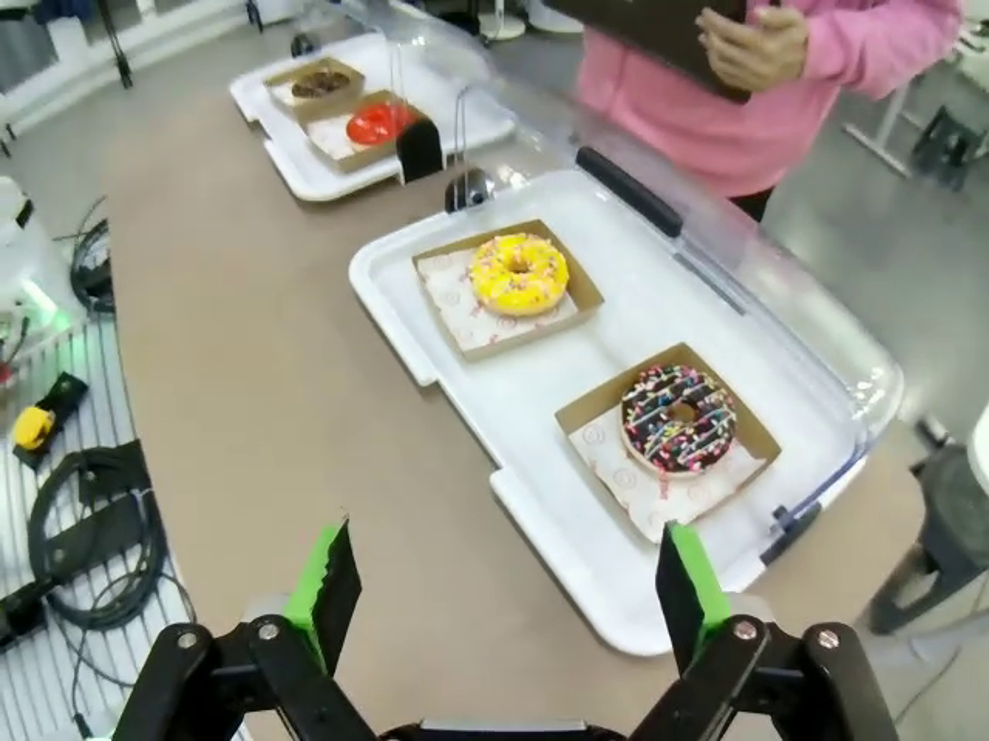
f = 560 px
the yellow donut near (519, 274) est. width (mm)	91
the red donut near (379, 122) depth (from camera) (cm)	66.7
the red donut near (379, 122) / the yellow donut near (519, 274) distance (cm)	31.9
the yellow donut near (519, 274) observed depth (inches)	21.2
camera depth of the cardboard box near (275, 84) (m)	0.788
